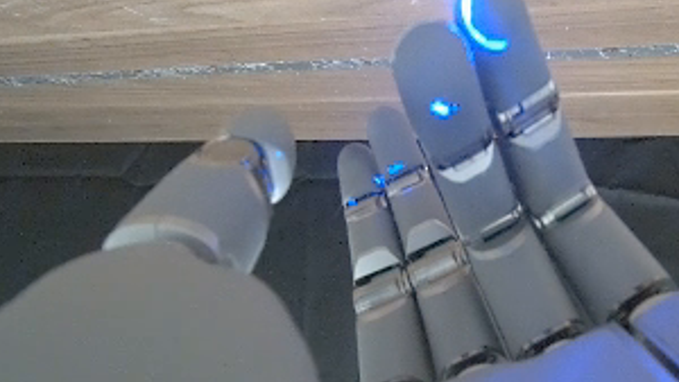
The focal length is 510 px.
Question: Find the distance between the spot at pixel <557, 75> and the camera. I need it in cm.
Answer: 40.5

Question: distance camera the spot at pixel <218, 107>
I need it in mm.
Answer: 610

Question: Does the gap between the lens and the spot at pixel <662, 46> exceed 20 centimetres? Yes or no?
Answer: Yes

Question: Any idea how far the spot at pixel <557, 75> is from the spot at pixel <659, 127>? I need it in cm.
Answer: 20.0

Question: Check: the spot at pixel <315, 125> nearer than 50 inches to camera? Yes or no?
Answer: Yes

